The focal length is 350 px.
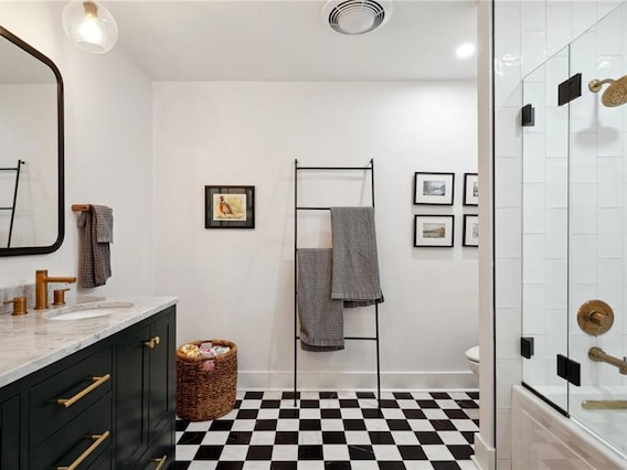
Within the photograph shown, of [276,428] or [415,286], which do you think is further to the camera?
[415,286]

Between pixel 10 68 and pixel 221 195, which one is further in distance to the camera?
pixel 221 195

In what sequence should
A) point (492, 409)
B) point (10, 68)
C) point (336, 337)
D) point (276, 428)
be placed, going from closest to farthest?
1. point (10, 68)
2. point (492, 409)
3. point (276, 428)
4. point (336, 337)

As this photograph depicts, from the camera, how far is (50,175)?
168 centimetres

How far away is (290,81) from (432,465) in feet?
9.10

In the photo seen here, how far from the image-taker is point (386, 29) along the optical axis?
2.10m

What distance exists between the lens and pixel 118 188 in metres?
2.29

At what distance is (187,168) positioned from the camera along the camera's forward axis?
2.79 m

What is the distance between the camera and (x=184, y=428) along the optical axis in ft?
7.24

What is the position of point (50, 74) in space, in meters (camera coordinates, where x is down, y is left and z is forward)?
(-0.79, 1.29, 1.67)

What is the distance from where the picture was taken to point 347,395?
8.81 feet

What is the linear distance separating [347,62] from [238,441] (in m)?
2.60

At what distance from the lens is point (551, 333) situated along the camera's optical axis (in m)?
1.65

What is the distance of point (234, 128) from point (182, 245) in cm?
104

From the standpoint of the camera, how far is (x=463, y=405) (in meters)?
2.55

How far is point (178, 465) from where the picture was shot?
1.85 m

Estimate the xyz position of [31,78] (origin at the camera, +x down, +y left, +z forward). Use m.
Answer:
(-0.71, 1.28, 1.55)

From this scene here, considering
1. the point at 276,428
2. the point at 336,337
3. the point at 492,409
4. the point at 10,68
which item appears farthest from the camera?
the point at 336,337

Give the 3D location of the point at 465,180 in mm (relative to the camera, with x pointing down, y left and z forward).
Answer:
(-441, -1223, 2808)

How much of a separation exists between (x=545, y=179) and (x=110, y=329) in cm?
200

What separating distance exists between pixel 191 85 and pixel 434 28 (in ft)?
6.08

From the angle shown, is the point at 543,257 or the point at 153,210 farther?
the point at 153,210

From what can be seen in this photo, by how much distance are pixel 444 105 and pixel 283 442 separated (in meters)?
2.72
